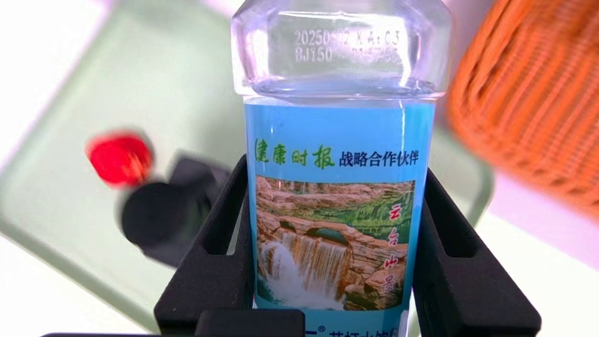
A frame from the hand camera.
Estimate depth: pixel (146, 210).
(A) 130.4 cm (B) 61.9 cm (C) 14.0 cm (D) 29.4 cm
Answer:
C
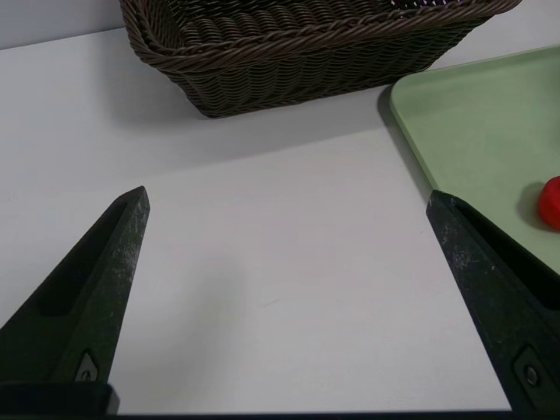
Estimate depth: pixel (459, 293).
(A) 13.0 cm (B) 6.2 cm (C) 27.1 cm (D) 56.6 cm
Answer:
C
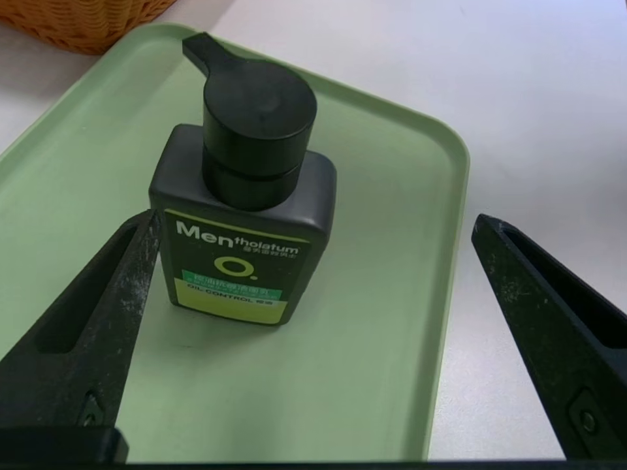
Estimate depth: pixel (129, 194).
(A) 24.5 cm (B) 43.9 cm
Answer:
A
